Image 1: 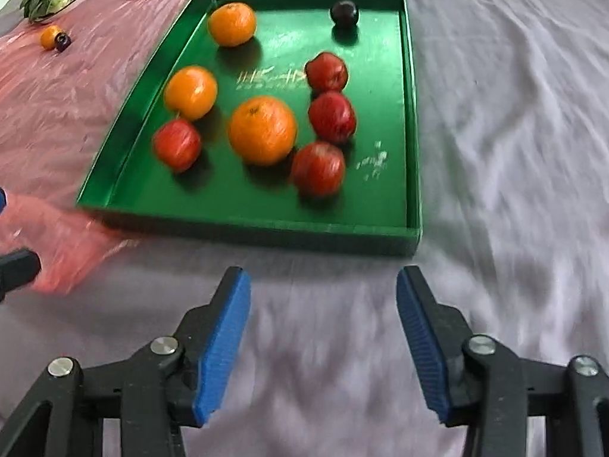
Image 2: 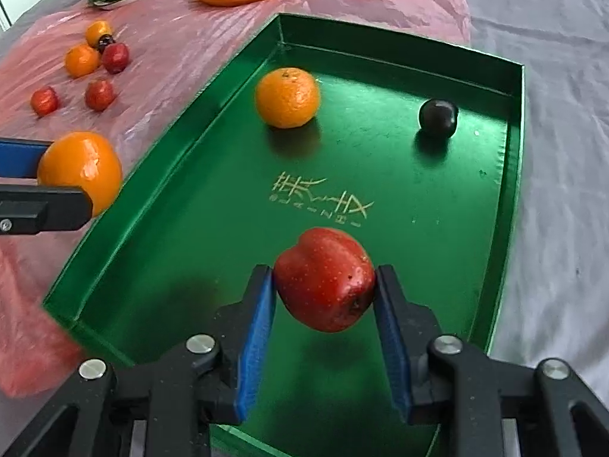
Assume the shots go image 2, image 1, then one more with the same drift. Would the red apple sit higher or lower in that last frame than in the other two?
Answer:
Higher
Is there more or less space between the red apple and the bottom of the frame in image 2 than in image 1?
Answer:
Less
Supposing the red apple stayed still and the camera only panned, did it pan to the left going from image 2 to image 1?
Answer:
No
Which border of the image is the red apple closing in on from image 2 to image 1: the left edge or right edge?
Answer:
Left edge
